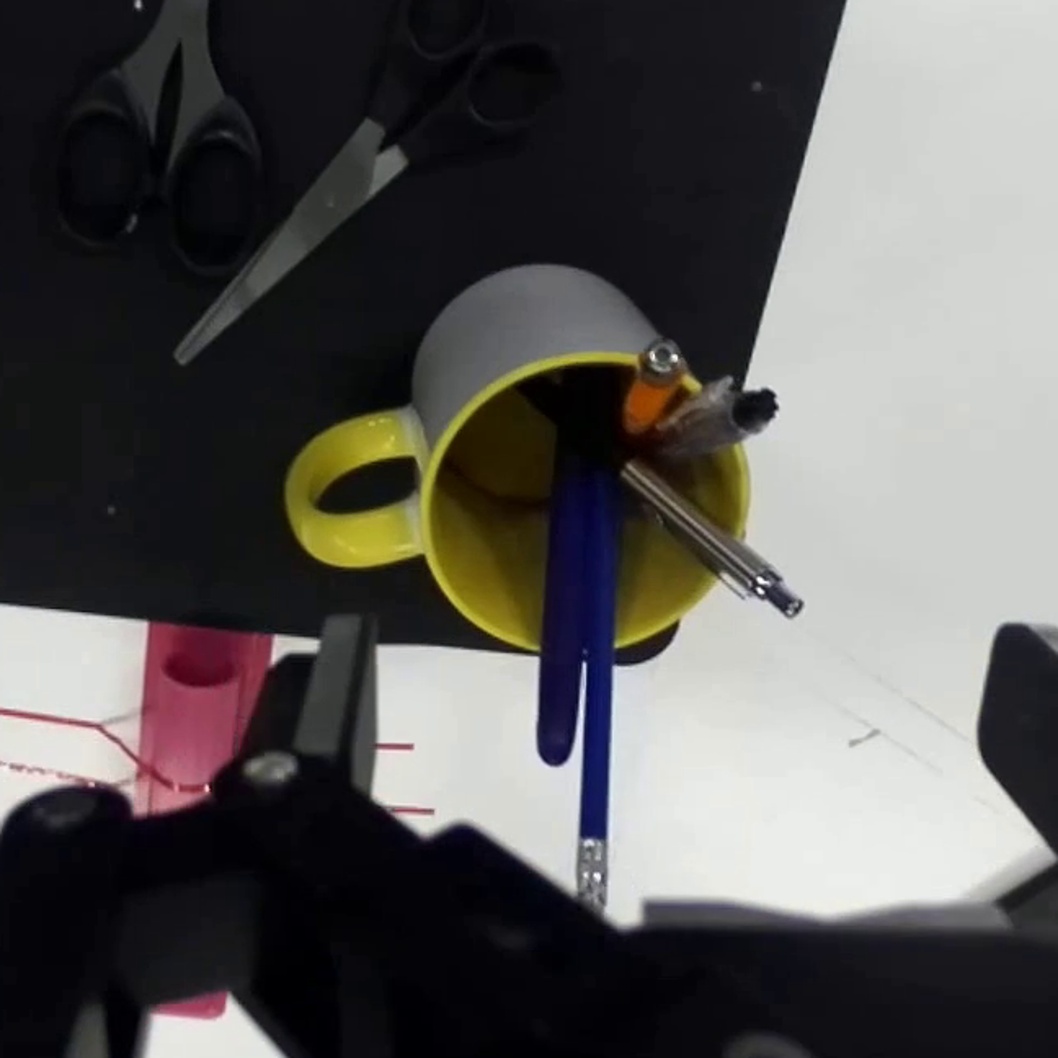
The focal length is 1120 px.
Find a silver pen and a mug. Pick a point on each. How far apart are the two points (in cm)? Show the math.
Silver pen: at (709, 542), depth ≈ 27.5 cm
Mug: at (542, 319), depth ≈ 29.3 cm
Difference in the image plane ≈ 7.0 cm
Depth difference = 29.3 - 27.5 = 1.8 cm
Distance = sqrt(difference in the image plane^2 + depth difference^2) = sqrt(7.0^2 + 1.8^2) = 7.2 cm
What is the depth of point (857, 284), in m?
0.35
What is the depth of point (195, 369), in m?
0.35
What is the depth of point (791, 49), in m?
0.32
